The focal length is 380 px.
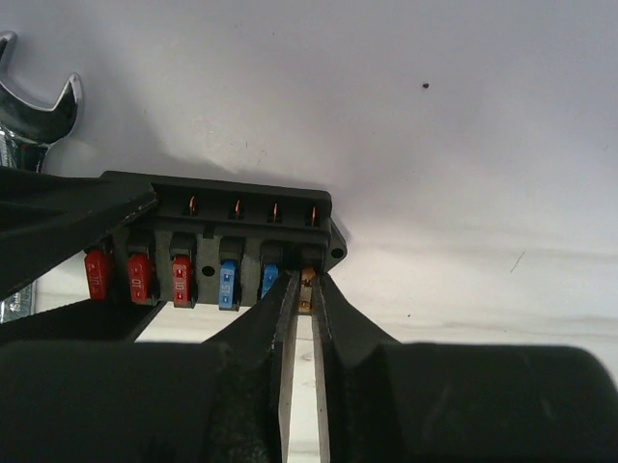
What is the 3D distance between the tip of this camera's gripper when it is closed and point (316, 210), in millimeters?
29

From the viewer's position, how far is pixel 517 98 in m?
0.145

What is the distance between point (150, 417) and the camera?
30mm

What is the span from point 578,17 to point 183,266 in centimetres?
16.6

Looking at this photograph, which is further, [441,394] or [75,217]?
[75,217]

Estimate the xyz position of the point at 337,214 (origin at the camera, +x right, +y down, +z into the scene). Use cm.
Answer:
(1.1, -0.9, 17.0)

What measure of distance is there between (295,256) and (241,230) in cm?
2.3

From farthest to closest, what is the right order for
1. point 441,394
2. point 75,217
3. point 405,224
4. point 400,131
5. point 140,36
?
1. point 405,224
2. point 400,131
3. point 140,36
4. point 75,217
5. point 441,394

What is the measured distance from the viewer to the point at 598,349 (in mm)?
227

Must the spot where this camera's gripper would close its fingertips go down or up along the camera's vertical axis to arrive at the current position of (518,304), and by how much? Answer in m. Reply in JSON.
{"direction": "down", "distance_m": 0.020}

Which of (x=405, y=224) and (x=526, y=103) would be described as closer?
(x=526, y=103)

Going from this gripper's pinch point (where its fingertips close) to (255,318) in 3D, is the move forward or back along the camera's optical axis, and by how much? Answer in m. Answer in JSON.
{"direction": "back", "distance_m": 0.056}

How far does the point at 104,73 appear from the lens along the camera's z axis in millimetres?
135

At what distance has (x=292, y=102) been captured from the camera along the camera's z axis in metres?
0.143

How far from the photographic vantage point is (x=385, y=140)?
0.152 m

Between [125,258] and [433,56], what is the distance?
5.38 inches

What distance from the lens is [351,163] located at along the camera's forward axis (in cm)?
15.7

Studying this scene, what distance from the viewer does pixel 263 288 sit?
0.148 metres

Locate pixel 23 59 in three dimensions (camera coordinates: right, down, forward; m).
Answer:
(-0.101, -0.061, 0.131)

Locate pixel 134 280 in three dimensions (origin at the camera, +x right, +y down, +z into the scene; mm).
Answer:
(-65, 17, 139)

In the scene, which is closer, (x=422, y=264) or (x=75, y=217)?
(x=75, y=217)

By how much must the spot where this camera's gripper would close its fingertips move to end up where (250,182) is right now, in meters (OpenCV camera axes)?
(-0.020, -0.040, 0.011)

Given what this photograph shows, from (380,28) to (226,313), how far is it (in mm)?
149

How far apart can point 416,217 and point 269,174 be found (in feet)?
0.226

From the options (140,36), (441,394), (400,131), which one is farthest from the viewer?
(400,131)

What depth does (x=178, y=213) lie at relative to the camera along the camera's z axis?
14.6cm

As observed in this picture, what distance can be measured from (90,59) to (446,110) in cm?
13.2
